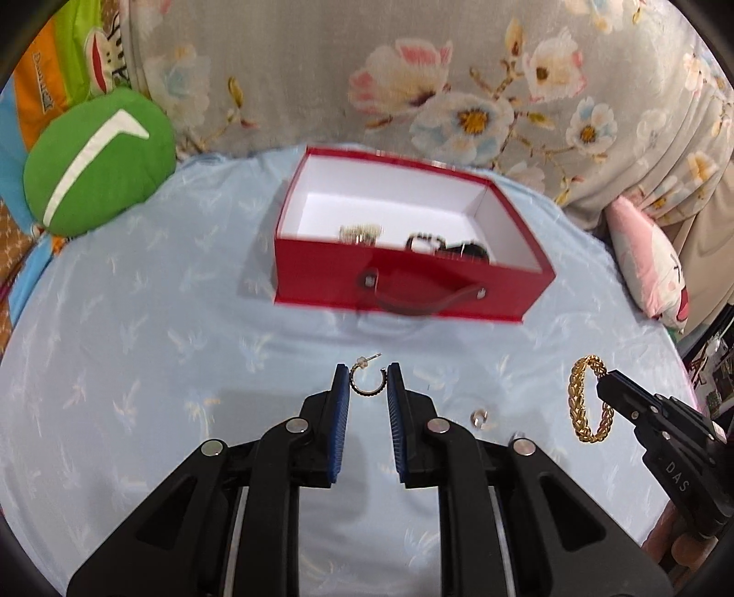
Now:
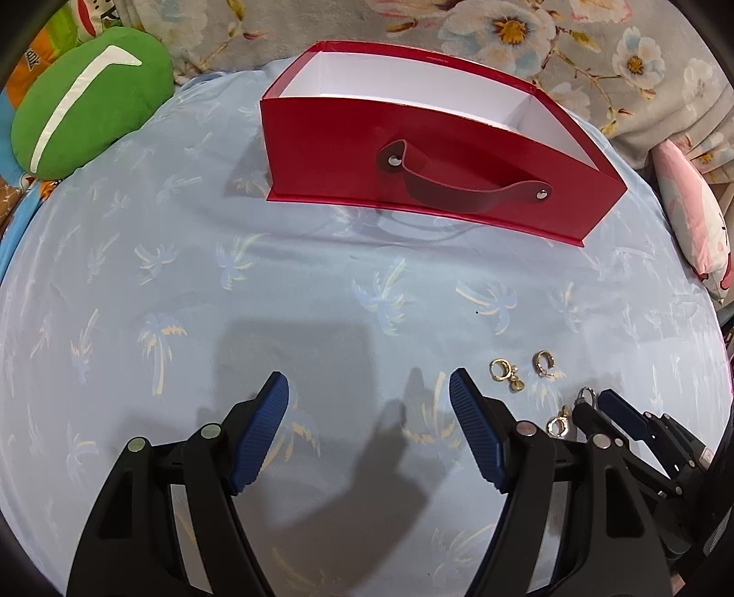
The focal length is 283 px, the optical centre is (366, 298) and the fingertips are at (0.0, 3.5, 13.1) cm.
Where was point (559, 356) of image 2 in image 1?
[493, 413]
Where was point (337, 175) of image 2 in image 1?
[328, 289]
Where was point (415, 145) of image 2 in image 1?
[384, 273]
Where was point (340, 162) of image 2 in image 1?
[330, 281]
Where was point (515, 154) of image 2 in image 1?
[458, 267]
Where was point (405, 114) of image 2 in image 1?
[377, 253]
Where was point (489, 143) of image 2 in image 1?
[438, 263]
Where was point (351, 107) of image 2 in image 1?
[339, 249]
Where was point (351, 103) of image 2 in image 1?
[339, 246]
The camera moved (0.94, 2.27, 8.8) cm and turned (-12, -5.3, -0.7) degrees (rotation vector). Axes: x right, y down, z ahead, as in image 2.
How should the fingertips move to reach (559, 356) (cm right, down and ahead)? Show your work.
Same point in image 1: (493, 413)
Lens distortion: too large to triangulate
Estimated depth: about 17.5 cm
Right of the camera: about 14.6 cm
Down from the camera: about 4.5 cm
Offset = (right, down, depth) - fingertips = (14.6, 4.5, 17.5) - (0.0, 3.5, 13.1) = (14.6, 1.0, 4.4) cm
Between the fingers? no
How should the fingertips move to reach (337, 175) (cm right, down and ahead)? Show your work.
Same point in image 1: (328, 289)
Lens distortion: too large to triangulate
Estimated depth: about 20.2 cm
Right of the camera: about -2.2 cm
Down from the camera: about -9.4 cm
Offset = (right, down, depth) - fingertips = (-2.2, -9.4, 20.2) - (0.0, 3.5, 13.1) = (-2.2, -12.9, 7.1) cm
Between the fingers? no
